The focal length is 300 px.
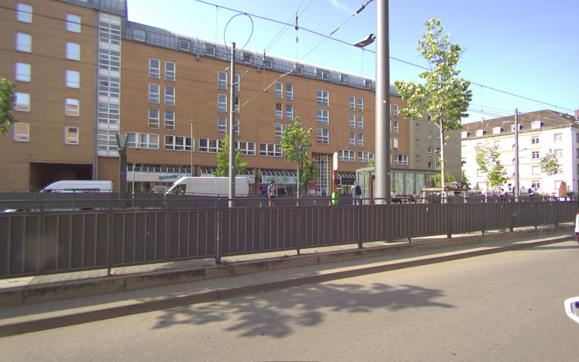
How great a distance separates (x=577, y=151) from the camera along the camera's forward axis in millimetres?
63547

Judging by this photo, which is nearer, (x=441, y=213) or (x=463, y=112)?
(x=441, y=213)

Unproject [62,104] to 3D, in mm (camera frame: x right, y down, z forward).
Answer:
(-22921, -7592, 29694)

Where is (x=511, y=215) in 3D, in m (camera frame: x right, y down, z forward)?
(6.43, 0.90, 8.69)

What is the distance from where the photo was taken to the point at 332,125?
4478cm

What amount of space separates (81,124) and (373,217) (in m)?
34.1

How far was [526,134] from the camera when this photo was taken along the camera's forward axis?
6706cm

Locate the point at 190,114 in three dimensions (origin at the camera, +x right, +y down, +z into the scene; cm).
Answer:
(-1206, -788, 3530)

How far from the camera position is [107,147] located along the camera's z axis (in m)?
31.5

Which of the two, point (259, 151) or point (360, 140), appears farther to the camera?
point (360, 140)

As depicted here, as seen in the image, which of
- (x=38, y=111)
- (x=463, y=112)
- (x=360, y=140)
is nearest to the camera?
(x=463, y=112)

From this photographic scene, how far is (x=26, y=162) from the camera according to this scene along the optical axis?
28.3 m

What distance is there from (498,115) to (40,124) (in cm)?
9139

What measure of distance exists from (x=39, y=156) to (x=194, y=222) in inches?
1324

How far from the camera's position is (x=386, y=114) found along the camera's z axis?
262 inches

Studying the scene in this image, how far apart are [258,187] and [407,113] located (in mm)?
31971

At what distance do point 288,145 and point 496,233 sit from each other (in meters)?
12.0

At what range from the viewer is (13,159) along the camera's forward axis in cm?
2787

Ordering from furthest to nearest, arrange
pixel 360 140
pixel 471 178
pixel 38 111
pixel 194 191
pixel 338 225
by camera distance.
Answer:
1. pixel 471 178
2. pixel 360 140
3. pixel 38 111
4. pixel 194 191
5. pixel 338 225

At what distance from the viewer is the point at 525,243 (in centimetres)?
781

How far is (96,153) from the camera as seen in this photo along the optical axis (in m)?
31.0

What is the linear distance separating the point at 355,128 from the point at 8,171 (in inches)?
1641

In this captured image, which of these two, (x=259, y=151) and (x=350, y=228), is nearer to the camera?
(x=350, y=228)
